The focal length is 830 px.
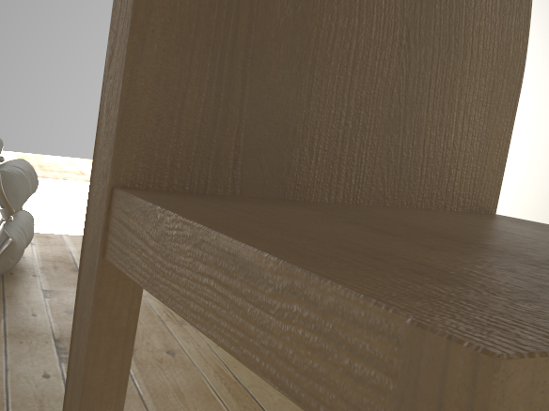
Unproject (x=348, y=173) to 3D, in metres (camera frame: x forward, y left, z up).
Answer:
(0.65, -0.06, 0.03)

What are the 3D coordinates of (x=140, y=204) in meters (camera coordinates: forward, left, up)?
(0.51, 0.08, 0.00)

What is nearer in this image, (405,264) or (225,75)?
(405,264)

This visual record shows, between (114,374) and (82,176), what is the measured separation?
18.3ft

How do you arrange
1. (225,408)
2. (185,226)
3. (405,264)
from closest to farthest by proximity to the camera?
(405,264) < (185,226) < (225,408)

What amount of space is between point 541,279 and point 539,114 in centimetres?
597

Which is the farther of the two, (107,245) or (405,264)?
(107,245)

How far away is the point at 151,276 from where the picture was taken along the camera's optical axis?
0.48m

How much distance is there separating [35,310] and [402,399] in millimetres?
1883

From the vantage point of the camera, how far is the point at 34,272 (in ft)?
8.06

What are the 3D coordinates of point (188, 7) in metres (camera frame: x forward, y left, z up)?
(0.56, 0.06, 0.13)

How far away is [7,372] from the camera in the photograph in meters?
1.54

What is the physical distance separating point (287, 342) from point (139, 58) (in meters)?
0.29

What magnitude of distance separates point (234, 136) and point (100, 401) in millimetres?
209

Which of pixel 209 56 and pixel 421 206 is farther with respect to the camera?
pixel 421 206

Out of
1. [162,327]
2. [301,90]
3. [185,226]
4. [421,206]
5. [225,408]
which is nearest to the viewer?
[185,226]

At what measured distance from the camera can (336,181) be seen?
647 millimetres

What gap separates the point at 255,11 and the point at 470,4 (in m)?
0.20

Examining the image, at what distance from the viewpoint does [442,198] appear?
2.30 feet

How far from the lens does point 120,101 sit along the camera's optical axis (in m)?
0.55

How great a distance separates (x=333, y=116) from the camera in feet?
2.07

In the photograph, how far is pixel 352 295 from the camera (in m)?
0.28

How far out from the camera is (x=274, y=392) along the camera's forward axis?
1.57 metres
